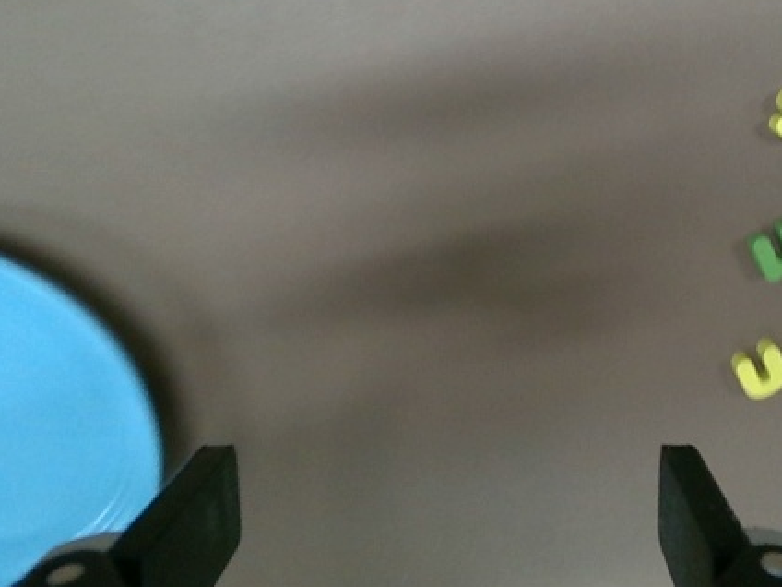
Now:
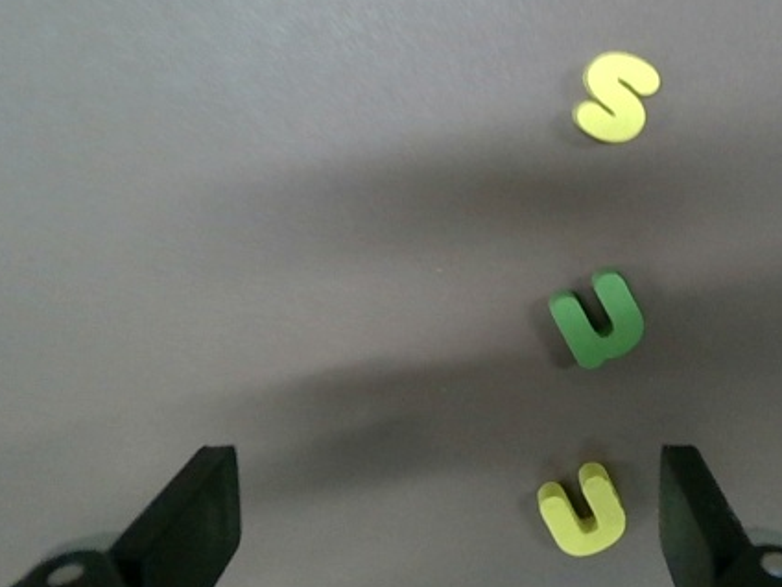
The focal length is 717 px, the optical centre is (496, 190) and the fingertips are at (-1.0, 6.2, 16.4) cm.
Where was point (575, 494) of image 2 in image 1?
[755, 359]
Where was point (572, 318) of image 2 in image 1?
[767, 249]
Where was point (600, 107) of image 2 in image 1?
out of view
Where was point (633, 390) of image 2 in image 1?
out of view
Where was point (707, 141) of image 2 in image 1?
out of view
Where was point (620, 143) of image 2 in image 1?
out of view
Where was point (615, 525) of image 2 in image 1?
[781, 377]
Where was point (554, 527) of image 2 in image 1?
[745, 379]
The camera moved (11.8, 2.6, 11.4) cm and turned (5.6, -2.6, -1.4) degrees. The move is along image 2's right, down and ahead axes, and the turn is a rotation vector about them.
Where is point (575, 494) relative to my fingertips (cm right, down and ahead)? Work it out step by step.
Match in image 1: (755, 359)
Lens distortion: small
Corrected for the turn = (755, 359) rotated by (-5.6, 2.6, 1.4) degrees = (795, 446)
Disparity in x = 795 - 575 = 220 px
Pixels from centre = 795 - 496 = 299 px
Depth = (focal length × move right - pixels from centre × move ahead) / disparity = (717 × 11.8 - 299 × 11.4) / 220 = (8460.6 - 3408.6) / 220 = 5052 / 220 = 23.0 cm
Right of the camera = (x - centre x) × depth / focal length = (575 - 496) × 23.0 / 717 = 2.5 cm
Down from the camera = (y - centre y) × depth / focal length = (494 - 190) × 23.0 / 717 = 9.8 cm
Offset = (right, down, depth) - fingertips = (2.5, 9.8, 23.0) - (-1.0, 6.2, 16.4) = (3.5, 3.6, 6.6) cm
Between the fingers? no
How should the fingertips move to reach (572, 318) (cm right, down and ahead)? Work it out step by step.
Match in image 1: (767, 249)
Lens distortion: small
Corrected for the turn = (767, 249) rotated by (-5.6, 2.6, 1.4) degrees = (806, 329)
Disparity in x = 806 - 572 = 234 px
Pixels from centre = 806 - 496 = 310 px
Depth = (focal length × move right - pixels from centre × move ahead) / disparity = (717 × 11.8 - 310 × 11.4) / 234 = (8460.6 - 3534) / 234 = 4926.6 / 234 = 21.1 cm
Right of the camera = (x - centre x) × depth / focal length = (572 - 496) × 21.1 / 717 = 2.2 cm
Down from the camera = (y - centre y) × depth / focal length = (318 - 190) × 21.1 / 717 = 3.8 cm
Offset = (right, down, depth) - fingertips = (2.2, 3.8, 21.1) - (-1.0, 6.2, 16.4) = (3.2, -2.4, 4.7) cm
Between the fingers? no
